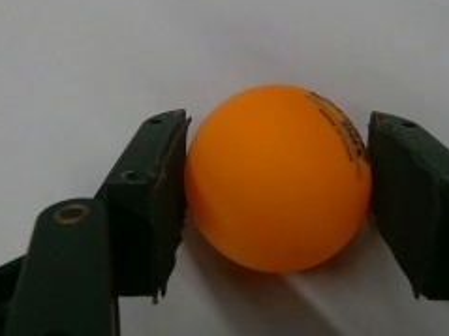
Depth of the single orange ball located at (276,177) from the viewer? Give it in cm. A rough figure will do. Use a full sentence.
From where the picture was taken, the single orange ball located at (276,177) is about 7 centimeters away.
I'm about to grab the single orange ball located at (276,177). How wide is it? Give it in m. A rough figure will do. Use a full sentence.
The true width of the single orange ball located at (276,177) is 0.04 meters.
